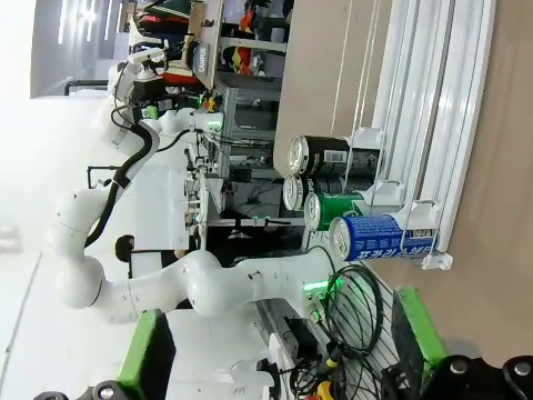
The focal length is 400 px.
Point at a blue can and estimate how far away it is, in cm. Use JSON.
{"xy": [356, 237], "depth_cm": 44.3}
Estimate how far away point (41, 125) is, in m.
3.054
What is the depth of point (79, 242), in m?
0.824
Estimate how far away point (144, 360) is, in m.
0.099
